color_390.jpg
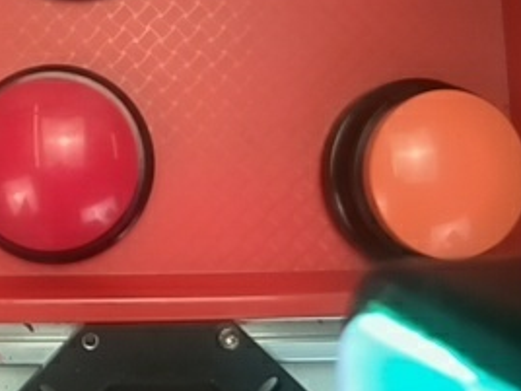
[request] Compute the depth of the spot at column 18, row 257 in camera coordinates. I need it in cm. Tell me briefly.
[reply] That's 26 centimeters.
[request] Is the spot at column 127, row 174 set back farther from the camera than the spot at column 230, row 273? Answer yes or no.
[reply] No
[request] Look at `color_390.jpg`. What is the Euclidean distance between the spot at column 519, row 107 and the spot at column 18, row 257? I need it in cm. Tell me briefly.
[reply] Straight line: 24 centimeters.
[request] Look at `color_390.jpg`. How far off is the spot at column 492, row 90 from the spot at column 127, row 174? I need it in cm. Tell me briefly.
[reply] Estimated: 18 centimeters.
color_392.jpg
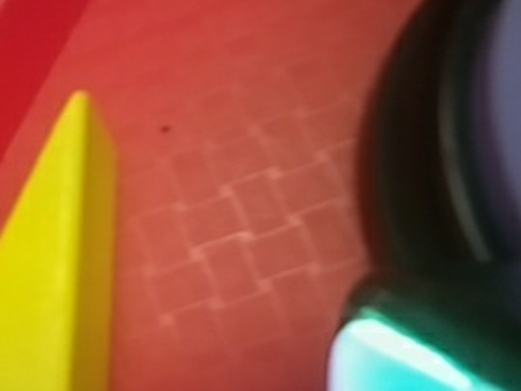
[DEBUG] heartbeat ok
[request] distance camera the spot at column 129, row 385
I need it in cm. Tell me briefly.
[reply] Around 10 centimeters.
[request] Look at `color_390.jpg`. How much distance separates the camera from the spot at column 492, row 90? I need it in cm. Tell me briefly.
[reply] Around 33 centimeters.
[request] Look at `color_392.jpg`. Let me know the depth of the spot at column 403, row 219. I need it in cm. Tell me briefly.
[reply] Looks like 9 centimeters.
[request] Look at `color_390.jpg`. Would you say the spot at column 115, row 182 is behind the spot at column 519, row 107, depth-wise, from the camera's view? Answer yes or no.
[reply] No
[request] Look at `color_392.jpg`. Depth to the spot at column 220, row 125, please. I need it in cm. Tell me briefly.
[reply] Roughly 11 centimeters from the viewpoint.
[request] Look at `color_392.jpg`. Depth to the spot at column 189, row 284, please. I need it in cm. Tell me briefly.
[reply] Depth: 10 centimeters.
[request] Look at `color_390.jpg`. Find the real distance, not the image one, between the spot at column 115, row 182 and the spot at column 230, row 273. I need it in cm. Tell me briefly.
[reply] Roughly 7 centimeters in a straight line.
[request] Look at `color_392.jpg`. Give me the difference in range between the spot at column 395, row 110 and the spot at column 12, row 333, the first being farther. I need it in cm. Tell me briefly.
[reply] Around 2 centimeters deeper.
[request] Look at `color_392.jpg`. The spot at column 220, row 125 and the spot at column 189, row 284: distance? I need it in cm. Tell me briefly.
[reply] Approximately 3 centimeters.
